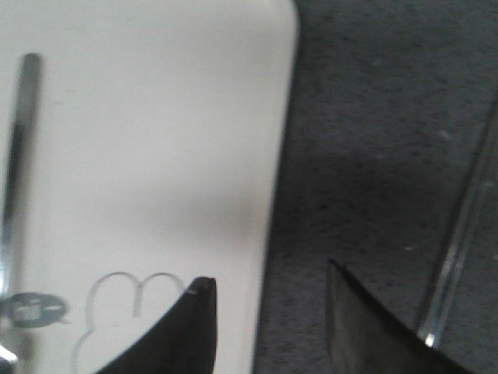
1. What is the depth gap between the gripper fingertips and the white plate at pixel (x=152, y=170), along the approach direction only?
About 10.7 centimeters.
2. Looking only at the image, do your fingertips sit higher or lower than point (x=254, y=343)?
Higher.
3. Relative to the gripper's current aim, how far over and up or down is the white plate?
6.3 centimeters left, then 0.6 centimeters up.
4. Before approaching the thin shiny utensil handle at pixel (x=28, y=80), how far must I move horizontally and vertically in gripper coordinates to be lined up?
12.2 centimeters left, then 5.0 centimeters up.
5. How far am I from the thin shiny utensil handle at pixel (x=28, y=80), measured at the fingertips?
About 17.5 centimeters.
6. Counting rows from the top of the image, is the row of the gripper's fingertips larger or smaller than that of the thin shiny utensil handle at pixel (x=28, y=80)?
Larger.
